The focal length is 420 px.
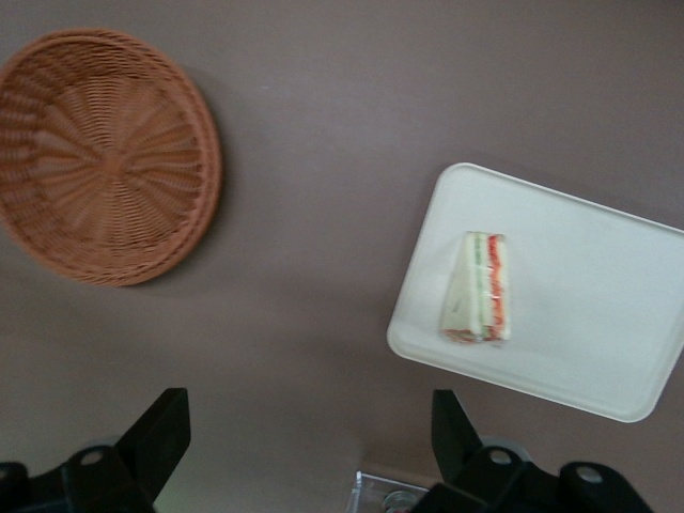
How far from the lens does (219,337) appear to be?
22.39 inches

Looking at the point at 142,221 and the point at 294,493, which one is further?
the point at 294,493

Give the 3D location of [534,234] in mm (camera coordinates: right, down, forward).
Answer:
(244, -35, 530)

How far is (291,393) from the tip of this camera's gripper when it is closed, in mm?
441

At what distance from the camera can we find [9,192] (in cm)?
50.6

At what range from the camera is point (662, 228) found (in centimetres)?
52.4

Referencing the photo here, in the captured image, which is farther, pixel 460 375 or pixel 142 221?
pixel 460 375

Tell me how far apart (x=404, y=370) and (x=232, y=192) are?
0.330 meters

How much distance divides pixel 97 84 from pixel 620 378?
776 millimetres

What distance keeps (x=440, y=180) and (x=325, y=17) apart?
24.1 centimetres

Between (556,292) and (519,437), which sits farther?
(519,437)

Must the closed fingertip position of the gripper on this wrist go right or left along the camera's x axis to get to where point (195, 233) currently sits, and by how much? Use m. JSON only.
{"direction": "left", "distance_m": 0.165}

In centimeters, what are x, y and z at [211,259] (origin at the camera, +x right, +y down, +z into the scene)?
(-17.8, -0.4, 55.0)

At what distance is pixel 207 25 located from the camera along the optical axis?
0.502 m

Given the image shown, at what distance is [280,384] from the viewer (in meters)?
0.577

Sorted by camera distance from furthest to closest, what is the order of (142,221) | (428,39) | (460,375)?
(460,375) > (142,221) > (428,39)

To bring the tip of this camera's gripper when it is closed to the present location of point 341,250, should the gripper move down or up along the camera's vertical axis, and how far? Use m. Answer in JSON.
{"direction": "up", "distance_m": 0.067}

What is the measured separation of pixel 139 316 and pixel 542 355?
1.809 ft

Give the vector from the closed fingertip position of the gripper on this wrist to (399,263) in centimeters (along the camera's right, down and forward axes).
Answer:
(8.3, -5.1, 38.1)

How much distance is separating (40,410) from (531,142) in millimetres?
770

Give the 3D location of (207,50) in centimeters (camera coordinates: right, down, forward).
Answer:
(-16.8, -26.0, 50.6)

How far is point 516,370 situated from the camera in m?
0.561

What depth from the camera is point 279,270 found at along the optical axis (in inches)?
21.67

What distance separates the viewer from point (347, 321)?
1.834 feet

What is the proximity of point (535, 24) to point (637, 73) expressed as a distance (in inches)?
5.36

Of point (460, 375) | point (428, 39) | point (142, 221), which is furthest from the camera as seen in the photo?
point (460, 375)

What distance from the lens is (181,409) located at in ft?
0.466
